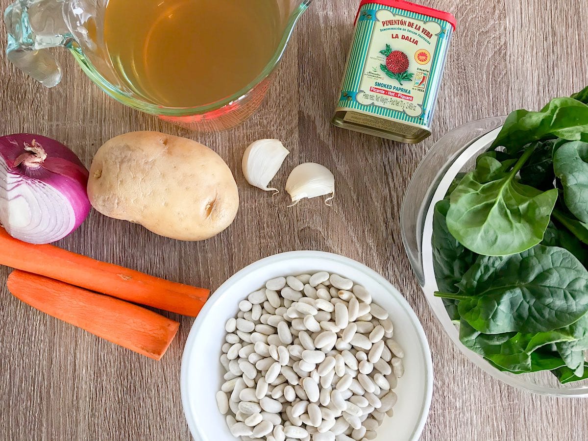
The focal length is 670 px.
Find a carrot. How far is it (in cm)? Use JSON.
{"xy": [97, 313], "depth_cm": 45.8}
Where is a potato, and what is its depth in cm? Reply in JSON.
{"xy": [164, 184], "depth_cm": 43.1}
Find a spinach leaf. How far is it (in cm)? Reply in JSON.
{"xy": [448, 257], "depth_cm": 38.3}
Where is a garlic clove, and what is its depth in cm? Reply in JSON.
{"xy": [263, 162], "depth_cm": 45.8}
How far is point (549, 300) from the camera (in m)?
0.35
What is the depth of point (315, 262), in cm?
43.6
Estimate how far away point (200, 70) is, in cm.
42.1
